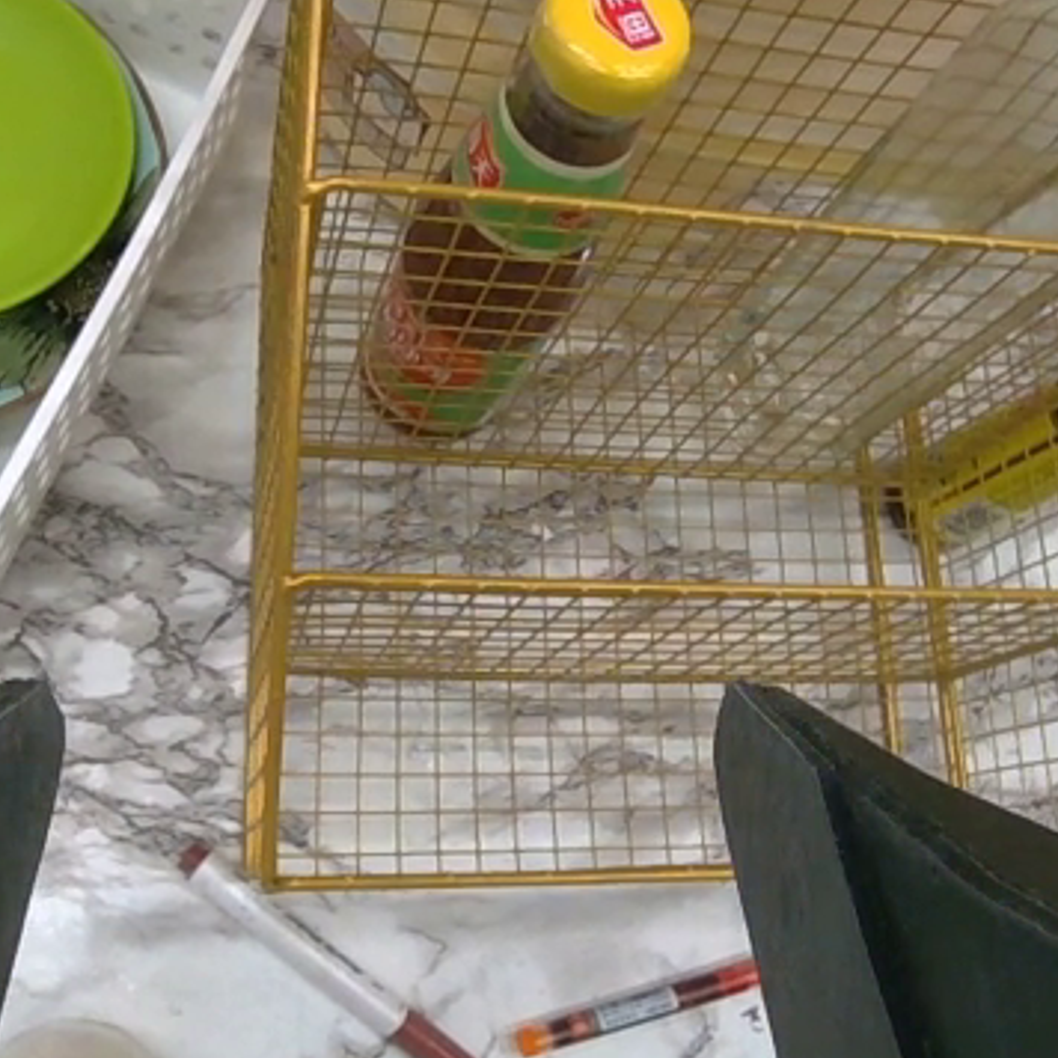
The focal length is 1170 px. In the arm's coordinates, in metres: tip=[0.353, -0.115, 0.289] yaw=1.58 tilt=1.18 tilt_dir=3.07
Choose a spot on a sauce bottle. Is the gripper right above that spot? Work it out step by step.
Sauce bottle: pixel (482, 280)
Where the gripper would land: (290, 814)
Error right in the picture ≈ 0.043 m
Error up in the picture ≈ 0.137 m
Picture right, in the arm's axes = (cos(yaw), sin(yaw)) = (cos(1.58), sin(1.58)) = (-0.009, 1.000)
Picture up, in the arm's axes = (-sin(yaw), cos(yaw)) = (-1.000, -0.009)
Move = error right × picture right + error up × picture up = 0.043 × (-0.009, 1.000) + 0.137 × (-1.000, -0.009) = (-0.137, 0.042) m
New position = tip + move = (0.353, -0.115) + (-0.137, 0.042) = (0.216, -0.073) m
Length of the move = √((-0.137)² + 0.042²) = 0.143 m
Lined up (within 0.02 m)? 0.143 ≥ 0.02, so no
